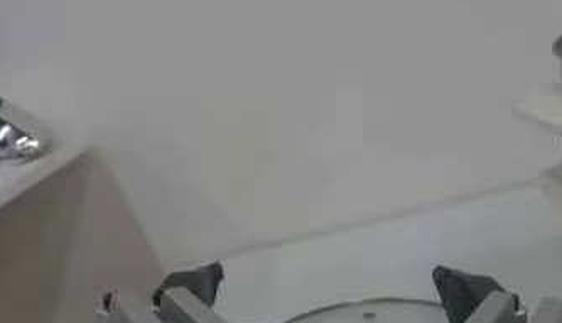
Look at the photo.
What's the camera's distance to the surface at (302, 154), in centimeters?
72.7 cm
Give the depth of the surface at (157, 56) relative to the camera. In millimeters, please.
715 mm
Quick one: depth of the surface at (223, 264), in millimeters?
739 mm
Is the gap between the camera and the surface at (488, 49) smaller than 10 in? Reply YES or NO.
NO
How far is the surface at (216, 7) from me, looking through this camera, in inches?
27.1 in
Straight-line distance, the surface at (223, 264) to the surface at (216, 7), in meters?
0.328 m
